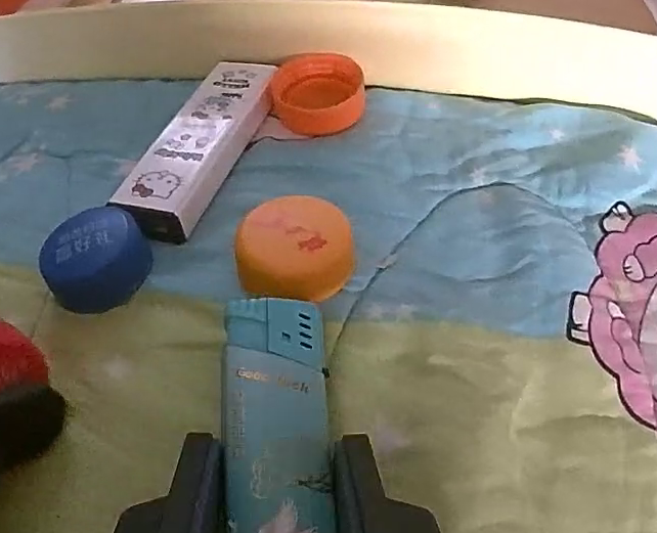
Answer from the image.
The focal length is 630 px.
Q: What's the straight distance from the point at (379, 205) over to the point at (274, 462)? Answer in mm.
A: 85
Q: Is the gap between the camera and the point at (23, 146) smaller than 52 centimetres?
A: yes
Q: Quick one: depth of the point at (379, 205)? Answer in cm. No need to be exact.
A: 18
